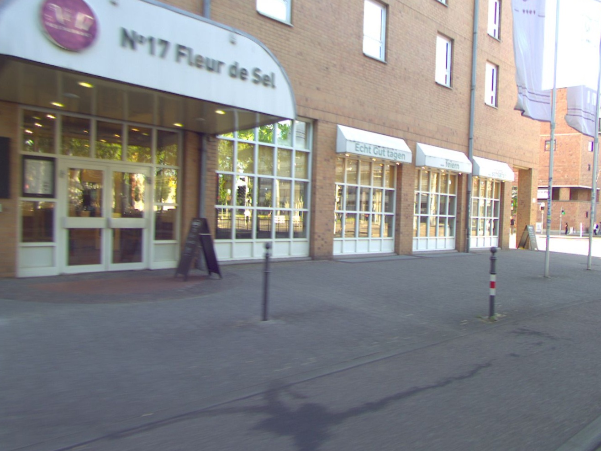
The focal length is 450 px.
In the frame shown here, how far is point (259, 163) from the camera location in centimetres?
1157

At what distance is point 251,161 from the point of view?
11424 mm

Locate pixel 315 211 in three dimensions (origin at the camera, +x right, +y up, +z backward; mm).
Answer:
(424, 379, -12452)

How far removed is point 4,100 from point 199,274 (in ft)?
14.5

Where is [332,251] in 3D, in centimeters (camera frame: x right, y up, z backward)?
(92, -72, -1292)

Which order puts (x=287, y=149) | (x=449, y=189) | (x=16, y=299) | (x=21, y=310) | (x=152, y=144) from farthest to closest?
(x=449, y=189) → (x=287, y=149) → (x=152, y=144) → (x=16, y=299) → (x=21, y=310)

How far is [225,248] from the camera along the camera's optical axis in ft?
35.8

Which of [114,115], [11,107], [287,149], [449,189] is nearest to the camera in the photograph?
[11,107]

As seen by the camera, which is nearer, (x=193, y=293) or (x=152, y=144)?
(x=193, y=293)

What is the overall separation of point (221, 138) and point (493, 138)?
43.1ft

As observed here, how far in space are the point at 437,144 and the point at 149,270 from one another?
11.0m

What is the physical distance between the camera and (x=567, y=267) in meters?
13.5

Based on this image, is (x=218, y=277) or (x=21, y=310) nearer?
(x=21, y=310)

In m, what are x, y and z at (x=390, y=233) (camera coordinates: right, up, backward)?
(3.03, -0.26, -15.28)

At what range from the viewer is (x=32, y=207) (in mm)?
9683

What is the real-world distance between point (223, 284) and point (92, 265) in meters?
2.84

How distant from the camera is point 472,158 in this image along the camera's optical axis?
17.7 metres

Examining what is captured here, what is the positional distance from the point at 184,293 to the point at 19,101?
4365 millimetres

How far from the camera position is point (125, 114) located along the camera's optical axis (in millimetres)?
8913

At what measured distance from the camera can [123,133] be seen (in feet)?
35.9

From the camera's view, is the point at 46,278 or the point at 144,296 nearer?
the point at 144,296

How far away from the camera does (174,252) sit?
1008 cm

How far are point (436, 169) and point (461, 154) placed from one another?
4.38ft
